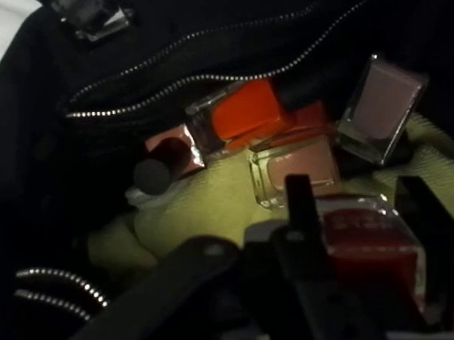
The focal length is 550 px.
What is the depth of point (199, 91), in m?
0.242
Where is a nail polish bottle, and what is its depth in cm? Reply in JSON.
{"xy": [391, 87], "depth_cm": 23.5}
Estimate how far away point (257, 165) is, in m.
0.283
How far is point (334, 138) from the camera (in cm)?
26.6
